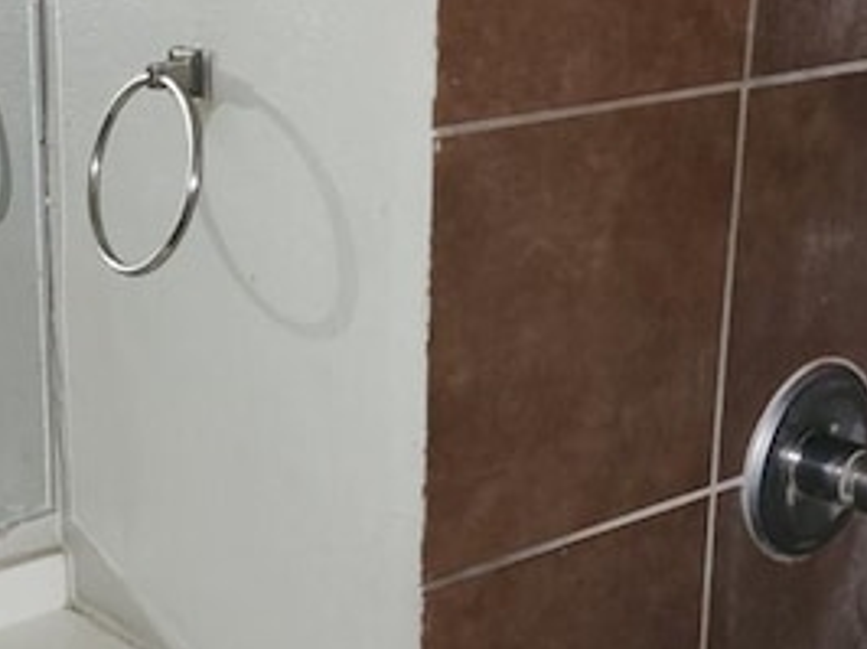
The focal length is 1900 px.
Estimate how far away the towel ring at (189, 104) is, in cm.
140.3
